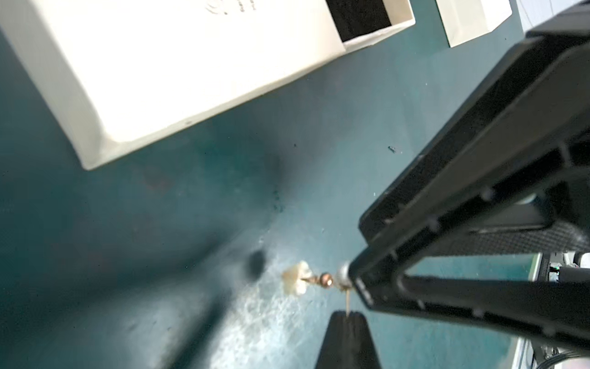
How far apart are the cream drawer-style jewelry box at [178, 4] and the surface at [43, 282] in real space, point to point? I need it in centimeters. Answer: About 6.8cm.
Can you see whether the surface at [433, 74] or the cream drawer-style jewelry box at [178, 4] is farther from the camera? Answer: The more distant is the surface at [433, 74].
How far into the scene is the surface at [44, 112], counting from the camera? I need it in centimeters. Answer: Maybe 8.7cm.
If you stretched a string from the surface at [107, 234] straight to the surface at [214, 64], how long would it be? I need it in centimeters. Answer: About 5.3cm, straight-line.
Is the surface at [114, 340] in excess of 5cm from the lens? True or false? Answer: true
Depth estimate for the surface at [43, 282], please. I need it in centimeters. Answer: Looks like 8.6cm.
